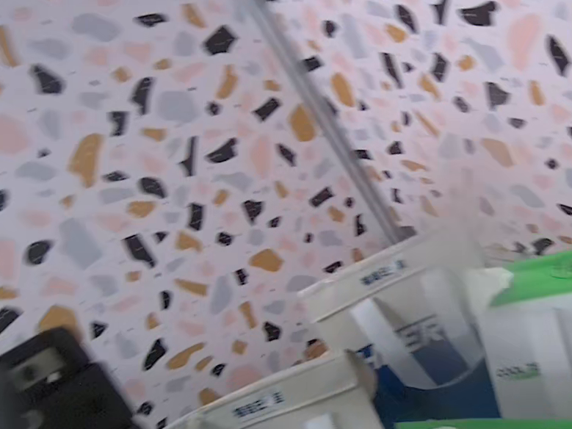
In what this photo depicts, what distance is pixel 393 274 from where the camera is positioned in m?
0.50

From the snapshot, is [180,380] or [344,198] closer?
[180,380]

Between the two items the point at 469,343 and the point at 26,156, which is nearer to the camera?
the point at 469,343

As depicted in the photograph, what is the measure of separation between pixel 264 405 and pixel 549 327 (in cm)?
26.0

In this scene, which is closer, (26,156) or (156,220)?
(26,156)

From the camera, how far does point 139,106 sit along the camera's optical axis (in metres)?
0.89

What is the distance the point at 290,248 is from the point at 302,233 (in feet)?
0.12

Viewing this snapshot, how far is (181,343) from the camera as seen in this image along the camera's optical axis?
0.92m

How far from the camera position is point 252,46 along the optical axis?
947 mm

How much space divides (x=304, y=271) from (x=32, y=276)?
417 mm

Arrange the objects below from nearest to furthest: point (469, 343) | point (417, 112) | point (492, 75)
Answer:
point (469, 343) < point (492, 75) < point (417, 112)

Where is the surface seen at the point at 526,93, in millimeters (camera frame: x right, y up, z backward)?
(313, 152, -604)

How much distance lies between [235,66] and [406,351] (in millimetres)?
603

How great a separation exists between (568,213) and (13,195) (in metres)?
0.79

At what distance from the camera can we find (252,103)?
0.95 meters

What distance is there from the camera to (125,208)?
887 millimetres

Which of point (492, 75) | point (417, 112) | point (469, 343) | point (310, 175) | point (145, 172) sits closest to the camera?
point (469, 343)

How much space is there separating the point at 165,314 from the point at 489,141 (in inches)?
23.33

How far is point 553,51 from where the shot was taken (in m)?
0.54

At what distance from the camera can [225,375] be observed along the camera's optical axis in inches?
37.41

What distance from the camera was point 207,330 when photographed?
93.8cm

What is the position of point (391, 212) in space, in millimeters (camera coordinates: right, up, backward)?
(227, 4, -1053)

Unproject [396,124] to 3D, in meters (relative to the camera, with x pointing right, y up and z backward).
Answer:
(0.193, 0.147, -0.858)
